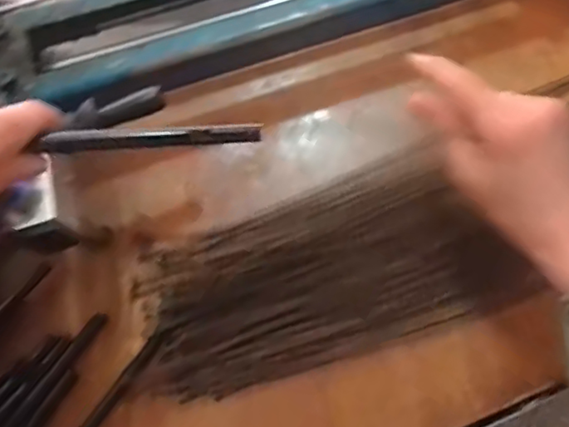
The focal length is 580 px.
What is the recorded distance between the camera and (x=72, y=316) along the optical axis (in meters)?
0.461

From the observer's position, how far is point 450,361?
430 mm

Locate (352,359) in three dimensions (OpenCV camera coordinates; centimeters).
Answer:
(5.3, 10.3, 44.3)

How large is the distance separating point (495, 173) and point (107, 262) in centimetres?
29.7

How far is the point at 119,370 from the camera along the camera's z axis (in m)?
0.450

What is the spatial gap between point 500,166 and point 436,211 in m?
0.132

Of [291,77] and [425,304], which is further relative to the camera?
[291,77]

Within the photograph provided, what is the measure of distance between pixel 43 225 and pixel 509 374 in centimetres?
31.8

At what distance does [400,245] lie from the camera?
442 mm

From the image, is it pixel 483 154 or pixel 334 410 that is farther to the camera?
pixel 334 410

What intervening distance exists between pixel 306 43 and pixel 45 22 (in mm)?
188

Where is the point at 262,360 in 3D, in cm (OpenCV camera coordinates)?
(-1.1, 10.1, 44.6)

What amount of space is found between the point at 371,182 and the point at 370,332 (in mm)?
110

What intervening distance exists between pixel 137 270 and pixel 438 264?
0.221 metres

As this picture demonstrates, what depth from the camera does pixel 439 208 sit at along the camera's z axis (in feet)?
1.420

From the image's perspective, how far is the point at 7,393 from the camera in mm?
453

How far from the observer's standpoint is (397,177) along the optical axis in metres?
0.442

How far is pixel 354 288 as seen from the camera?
0.447 m

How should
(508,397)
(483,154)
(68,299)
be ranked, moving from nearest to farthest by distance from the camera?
(483,154) → (508,397) → (68,299)

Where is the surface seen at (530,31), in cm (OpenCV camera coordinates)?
(21.9, -16.0, 47.0)

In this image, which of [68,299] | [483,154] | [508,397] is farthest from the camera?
[68,299]

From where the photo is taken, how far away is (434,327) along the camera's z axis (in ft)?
1.426

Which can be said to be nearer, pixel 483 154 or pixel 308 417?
pixel 483 154
